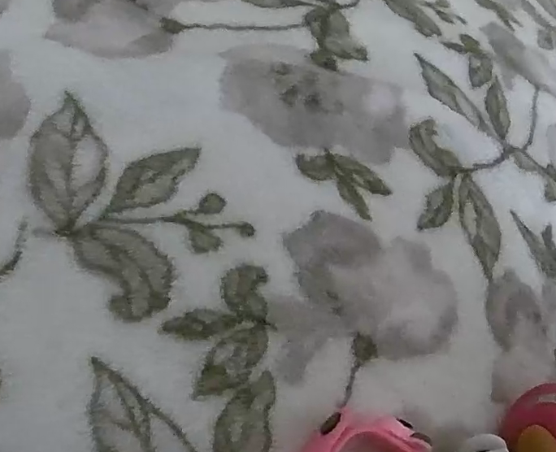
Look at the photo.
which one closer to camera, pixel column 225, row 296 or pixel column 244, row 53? pixel column 225, row 296
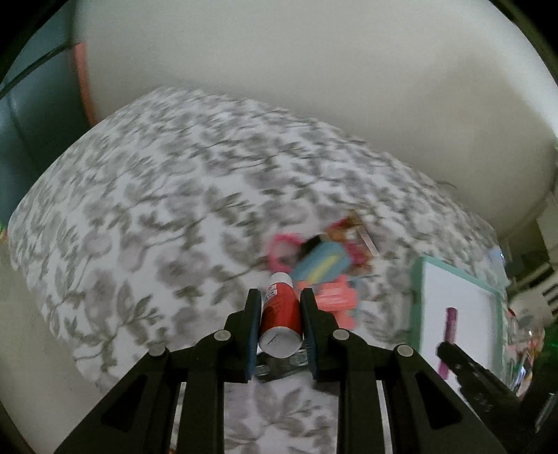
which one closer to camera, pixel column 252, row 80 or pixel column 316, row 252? pixel column 316, row 252
